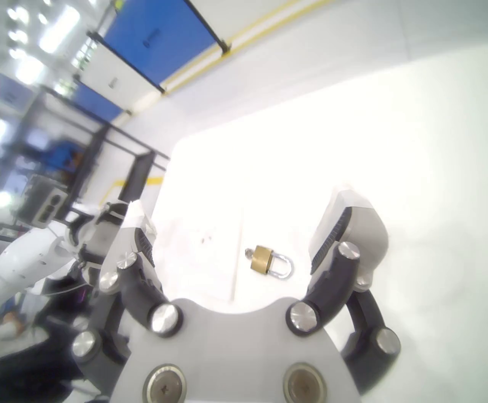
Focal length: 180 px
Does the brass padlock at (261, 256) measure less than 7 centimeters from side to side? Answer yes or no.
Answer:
yes
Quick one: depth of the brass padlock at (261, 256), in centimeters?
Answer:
32.2
